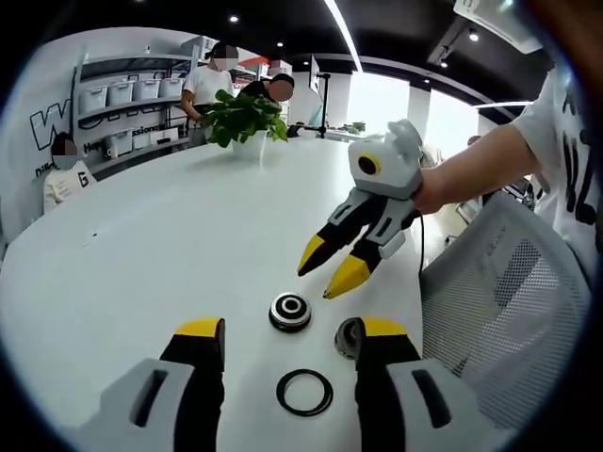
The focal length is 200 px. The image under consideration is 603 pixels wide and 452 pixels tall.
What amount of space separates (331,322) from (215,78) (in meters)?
1.714

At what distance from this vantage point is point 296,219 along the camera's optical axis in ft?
1.254

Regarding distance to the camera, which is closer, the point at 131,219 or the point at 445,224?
the point at 131,219

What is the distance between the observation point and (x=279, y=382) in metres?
0.134

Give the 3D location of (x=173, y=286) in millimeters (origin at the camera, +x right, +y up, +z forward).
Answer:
(-163, -75, 217)

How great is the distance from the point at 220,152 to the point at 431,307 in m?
1.097

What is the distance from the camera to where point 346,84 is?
14.044ft

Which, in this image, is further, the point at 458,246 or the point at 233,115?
the point at 233,115

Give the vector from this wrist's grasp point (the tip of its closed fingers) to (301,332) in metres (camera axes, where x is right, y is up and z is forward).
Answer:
(-0.001, -0.049, 0.071)

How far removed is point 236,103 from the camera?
634 mm

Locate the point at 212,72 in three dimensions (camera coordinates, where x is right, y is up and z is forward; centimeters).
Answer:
(-66.9, 122.3, 108.3)

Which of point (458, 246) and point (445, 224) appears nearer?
point (458, 246)

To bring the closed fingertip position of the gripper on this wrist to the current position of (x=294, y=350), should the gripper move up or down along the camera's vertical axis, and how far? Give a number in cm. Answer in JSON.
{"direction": "down", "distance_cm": 5.9}

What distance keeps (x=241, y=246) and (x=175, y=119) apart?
292.8 cm

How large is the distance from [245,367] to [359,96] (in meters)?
5.799

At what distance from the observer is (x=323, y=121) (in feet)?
6.145

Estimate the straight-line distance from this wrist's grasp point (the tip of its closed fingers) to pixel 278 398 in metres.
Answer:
0.086

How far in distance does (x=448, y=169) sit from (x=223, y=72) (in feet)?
5.670

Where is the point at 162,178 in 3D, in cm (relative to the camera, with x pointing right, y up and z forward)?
(-48.7, 18.2, 57.8)

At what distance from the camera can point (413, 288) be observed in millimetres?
244

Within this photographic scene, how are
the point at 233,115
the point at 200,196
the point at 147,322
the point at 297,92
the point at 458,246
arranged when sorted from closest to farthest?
1. the point at 147,322
2. the point at 458,246
3. the point at 200,196
4. the point at 233,115
5. the point at 297,92

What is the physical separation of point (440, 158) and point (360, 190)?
5285 mm

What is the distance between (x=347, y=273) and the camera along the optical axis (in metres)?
0.182

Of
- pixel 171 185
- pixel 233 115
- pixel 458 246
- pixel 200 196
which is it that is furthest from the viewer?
pixel 233 115

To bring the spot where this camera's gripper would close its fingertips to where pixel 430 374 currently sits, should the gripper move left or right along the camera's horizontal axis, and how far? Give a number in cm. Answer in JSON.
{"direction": "right", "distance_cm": 4.5}

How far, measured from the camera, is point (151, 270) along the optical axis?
0.232 metres

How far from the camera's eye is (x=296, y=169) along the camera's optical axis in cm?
70.5
